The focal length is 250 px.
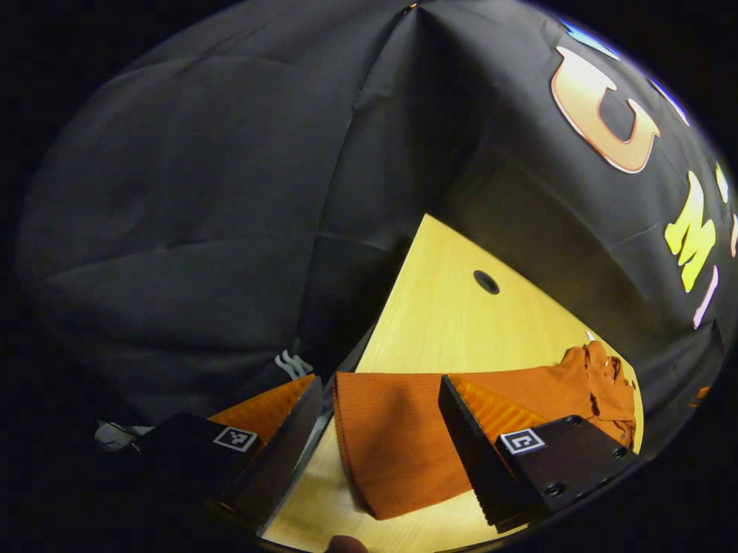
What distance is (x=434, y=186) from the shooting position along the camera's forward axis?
0.42 meters

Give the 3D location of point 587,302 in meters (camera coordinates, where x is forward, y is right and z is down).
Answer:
(0.424, 0.536, 0.073)

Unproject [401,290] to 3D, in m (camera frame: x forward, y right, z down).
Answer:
(0.244, 0.033, 0.016)

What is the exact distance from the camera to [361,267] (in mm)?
590

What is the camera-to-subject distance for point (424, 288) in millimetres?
264

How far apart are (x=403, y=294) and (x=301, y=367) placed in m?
0.55

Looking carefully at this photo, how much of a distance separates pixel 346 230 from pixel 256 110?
0.33 meters

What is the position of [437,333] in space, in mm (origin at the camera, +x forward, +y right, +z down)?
(218, 63, 61)

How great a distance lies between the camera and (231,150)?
24.3 centimetres

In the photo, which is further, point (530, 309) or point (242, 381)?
point (242, 381)

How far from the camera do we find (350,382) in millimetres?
145

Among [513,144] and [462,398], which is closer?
[462,398]

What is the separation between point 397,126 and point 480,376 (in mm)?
434

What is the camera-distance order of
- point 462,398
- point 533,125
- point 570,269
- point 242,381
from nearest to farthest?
point 462,398, point 533,125, point 570,269, point 242,381

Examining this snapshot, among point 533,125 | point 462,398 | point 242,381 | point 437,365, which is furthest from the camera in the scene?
point 242,381

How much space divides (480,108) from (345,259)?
0.45 meters

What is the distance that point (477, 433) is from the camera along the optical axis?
0.241ft

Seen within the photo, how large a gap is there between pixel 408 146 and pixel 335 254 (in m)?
0.29

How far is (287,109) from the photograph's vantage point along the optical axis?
0.797 feet

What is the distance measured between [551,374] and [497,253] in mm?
313

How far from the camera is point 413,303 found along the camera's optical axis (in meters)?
0.24

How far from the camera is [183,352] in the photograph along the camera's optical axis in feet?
1.26

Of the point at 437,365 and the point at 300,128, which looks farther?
the point at 300,128
